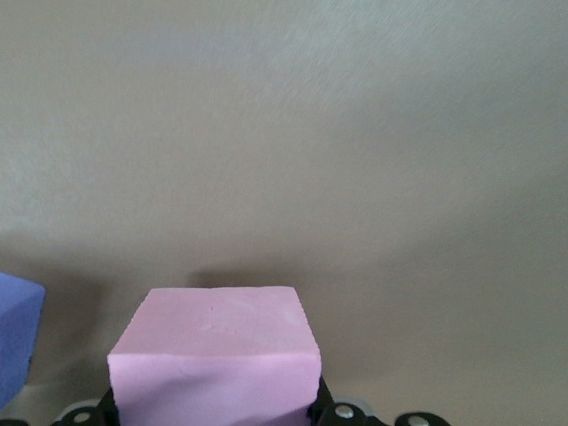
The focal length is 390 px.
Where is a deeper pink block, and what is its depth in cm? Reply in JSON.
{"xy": [214, 368], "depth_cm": 11.3}
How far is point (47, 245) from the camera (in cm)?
18.9
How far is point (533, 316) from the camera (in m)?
0.20
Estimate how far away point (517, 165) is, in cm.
18.3
